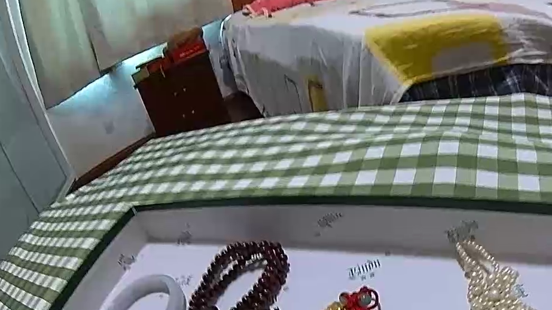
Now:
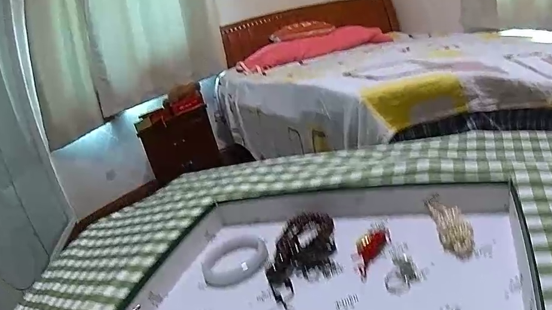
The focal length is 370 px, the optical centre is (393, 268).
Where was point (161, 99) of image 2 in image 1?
[161, 47]
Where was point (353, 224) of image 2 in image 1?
[322, 263]
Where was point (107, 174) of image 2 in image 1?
[106, 127]
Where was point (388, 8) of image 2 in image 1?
out of view
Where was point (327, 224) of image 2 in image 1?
[276, 266]
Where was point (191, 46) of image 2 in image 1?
out of view
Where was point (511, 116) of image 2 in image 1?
out of view
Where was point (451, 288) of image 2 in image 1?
out of view
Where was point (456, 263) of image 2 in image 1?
out of view
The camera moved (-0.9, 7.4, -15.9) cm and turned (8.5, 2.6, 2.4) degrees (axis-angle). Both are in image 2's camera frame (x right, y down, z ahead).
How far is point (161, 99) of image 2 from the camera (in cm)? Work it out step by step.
In image 1: (161, 47)
Lens distortion: too large to triangulate
Depth ≈ 190.0 cm
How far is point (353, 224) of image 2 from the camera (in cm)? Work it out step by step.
In image 1: (322, 263)
Lens distortion: small
With the camera's turn undone = (322, 263) rotated by (-8.5, -2.6, -2.4) degrees = (305, 322)
Shift in y = 322 − 224 = 98 px
Pixels from centre = 322 − 268 = 54 px
Depth = (focal length × move down − pixels from centre × move ahead) ÷ shift = (370 × 7.4 − 54 × (-15.9)) ÷ 98 = (2738 − (-858.6)) ÷ 98 = 3596.6 ÷ 98 = 36.7 cm
